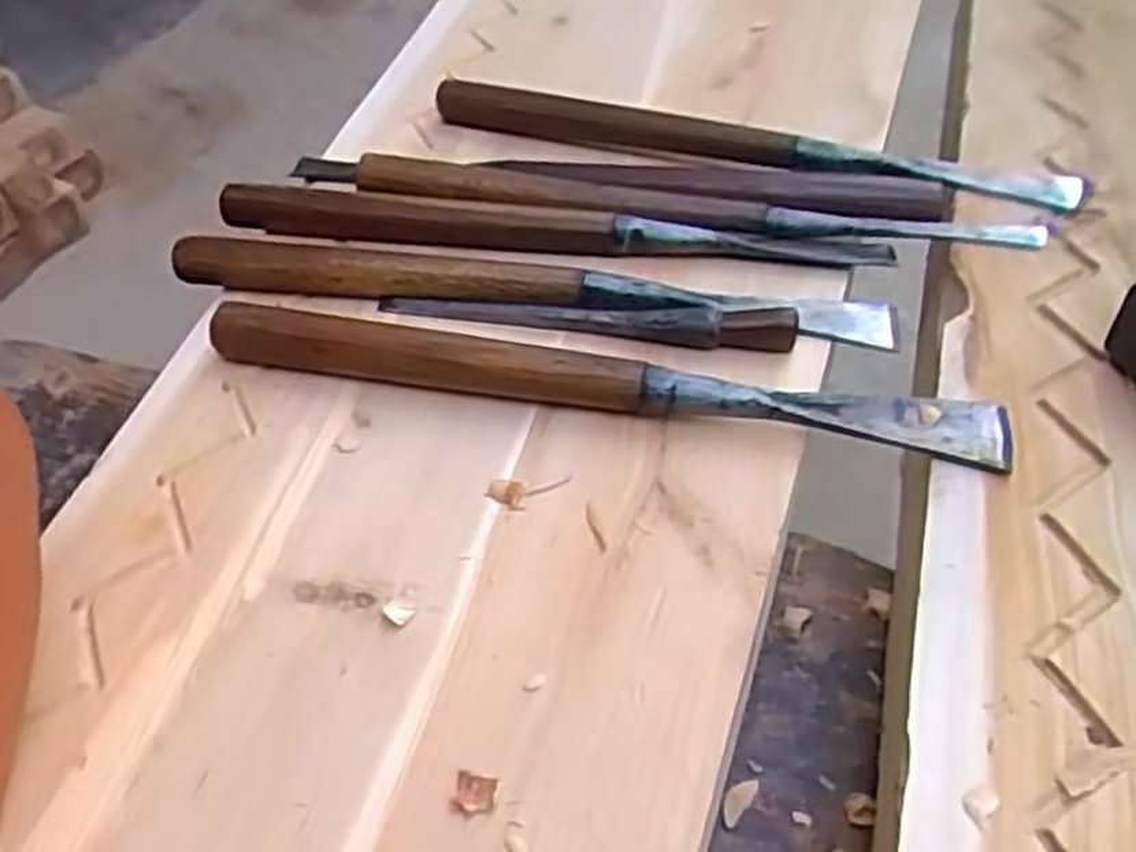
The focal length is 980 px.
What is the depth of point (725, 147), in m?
0.388
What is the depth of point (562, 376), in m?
0.295
